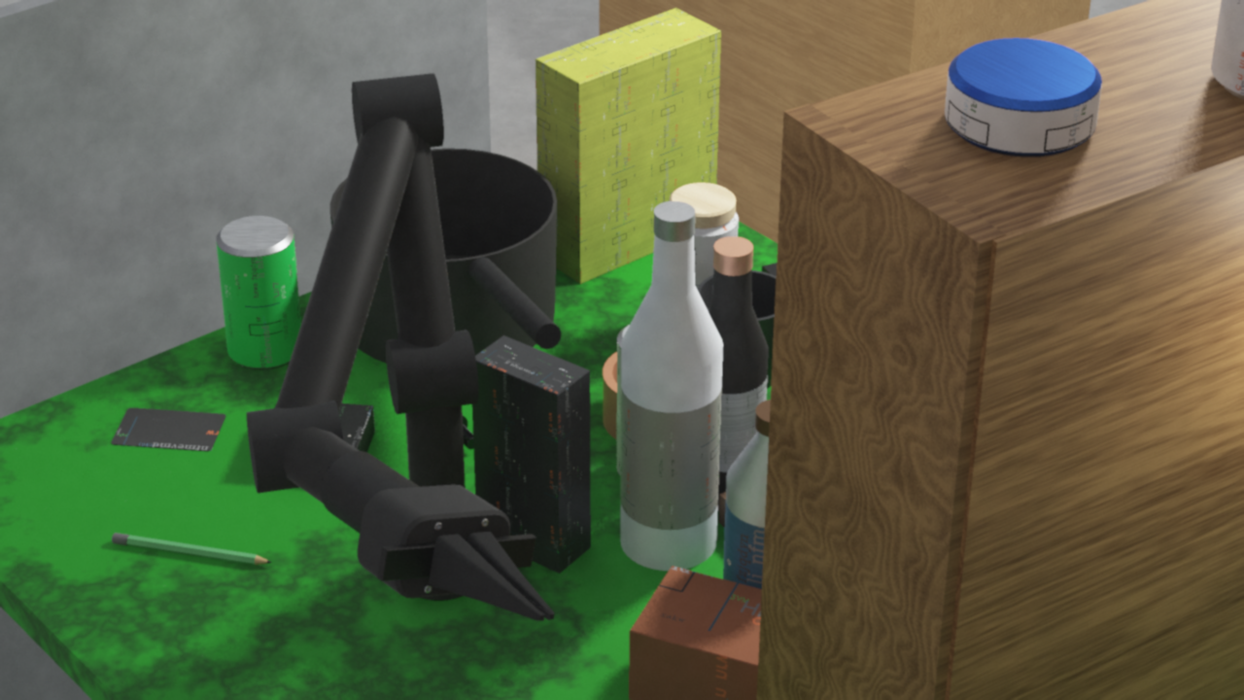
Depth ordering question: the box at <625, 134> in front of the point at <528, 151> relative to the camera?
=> Yep.
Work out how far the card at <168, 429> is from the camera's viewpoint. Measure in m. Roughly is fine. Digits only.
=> 2.0
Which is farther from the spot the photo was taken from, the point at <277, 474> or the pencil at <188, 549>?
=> pencil at <188, 549>
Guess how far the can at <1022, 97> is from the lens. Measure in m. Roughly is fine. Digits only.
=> 1.3
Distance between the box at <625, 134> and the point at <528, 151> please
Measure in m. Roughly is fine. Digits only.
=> 2.0
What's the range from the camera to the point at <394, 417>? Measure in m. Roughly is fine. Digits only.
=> 2.0
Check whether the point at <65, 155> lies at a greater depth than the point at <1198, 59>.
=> Yep.
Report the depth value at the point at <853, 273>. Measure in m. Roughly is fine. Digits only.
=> 1.4
